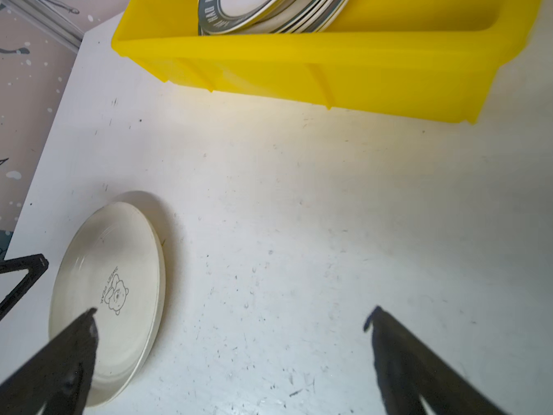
Q: Given the gripper's current pointing direction, how far ahead of the fingertips is the yellow plastic bin at (x=333, y=66) (mm)?
A: 128 millimeters
Q: Based on the hand-eye camera, up or down to aim at the yellow plastic bin at (x=333, y=66)?
A: up
Q: need to line the fingers up with the yellow plastic bin at (x=333, y=66), which way, left or right?
A: right
